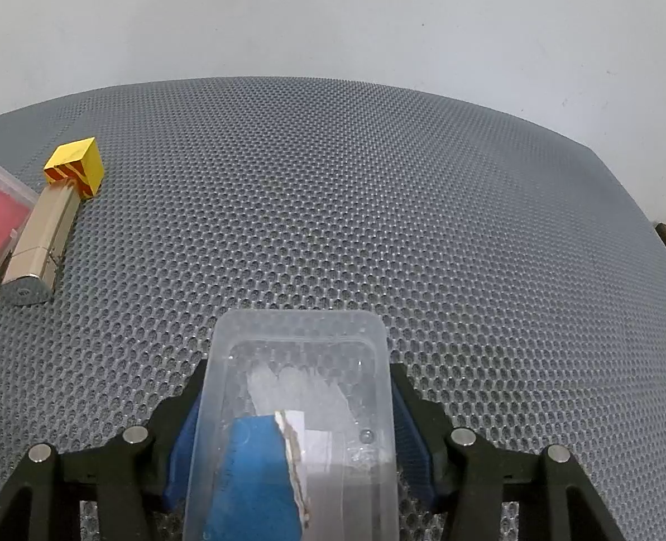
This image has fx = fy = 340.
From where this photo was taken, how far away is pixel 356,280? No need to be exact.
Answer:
19 cm
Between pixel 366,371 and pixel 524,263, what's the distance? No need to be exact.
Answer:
17 cm
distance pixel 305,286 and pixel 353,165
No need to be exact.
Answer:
12 cm
